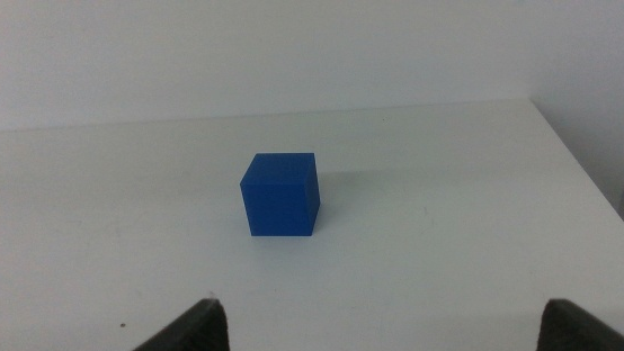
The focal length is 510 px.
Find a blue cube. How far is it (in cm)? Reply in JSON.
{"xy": [278, 185], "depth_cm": 38.3}
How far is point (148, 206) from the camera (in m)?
0.463
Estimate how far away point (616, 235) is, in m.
0.389
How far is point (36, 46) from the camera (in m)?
0.579
